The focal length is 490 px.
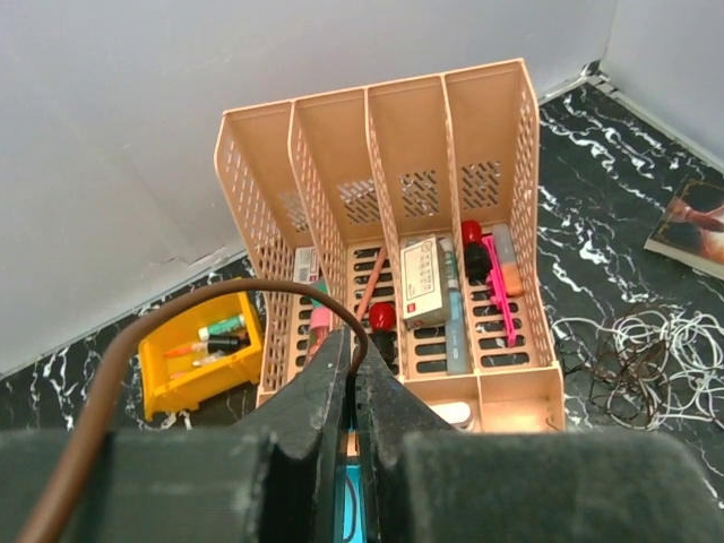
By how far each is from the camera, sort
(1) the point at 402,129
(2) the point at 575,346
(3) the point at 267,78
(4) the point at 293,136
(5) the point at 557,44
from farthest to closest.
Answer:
1. (5) the point at 557,44
2. (3) the point at 267,78
3. (2) the point at 575,346
4. (1) the point at 402,129
5. (4) the point at 293,136

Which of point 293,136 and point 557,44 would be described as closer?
point 293,136

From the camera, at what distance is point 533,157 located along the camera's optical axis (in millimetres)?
485

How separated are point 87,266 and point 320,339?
0.369 m

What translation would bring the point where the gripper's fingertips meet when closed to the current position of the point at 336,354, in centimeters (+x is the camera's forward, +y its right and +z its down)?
(-3.2, -0.3, 0.1)

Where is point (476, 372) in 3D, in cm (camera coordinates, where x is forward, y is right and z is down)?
(51.8, 12.2, 10.7)

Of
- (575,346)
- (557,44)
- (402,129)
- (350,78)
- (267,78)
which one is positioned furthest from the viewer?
(557,44)

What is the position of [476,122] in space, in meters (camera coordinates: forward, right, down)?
(0.556, 0.130, -0.168)

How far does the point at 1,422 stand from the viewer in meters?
0.697

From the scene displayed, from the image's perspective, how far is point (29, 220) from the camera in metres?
0.619

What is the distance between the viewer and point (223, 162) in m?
0.522

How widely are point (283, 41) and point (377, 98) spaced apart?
0.574ft

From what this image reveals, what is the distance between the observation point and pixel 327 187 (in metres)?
0.638

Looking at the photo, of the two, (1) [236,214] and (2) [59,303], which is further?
(2) [59,303]

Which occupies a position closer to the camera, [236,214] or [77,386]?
[236,214]

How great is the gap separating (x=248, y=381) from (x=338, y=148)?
0.325 m

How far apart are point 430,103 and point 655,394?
1.348 ft

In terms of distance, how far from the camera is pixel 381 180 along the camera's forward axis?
0.566 m

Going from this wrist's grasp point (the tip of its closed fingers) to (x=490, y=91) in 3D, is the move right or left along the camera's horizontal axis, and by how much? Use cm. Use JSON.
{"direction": "right", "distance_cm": 14.0}

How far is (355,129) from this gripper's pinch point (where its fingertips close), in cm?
44.9

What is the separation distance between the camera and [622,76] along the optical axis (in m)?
0.843

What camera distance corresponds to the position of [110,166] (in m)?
0.621

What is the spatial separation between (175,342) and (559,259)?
548 millimetres

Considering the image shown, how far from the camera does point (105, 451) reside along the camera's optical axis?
3.3 centimetres

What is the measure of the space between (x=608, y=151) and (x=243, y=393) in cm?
65.2

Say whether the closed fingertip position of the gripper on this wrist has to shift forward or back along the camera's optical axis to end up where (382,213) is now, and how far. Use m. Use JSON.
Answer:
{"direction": "forward", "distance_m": 0.377}

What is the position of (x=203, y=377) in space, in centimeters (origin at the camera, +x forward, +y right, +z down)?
(59.5, -19.4, 13.0)
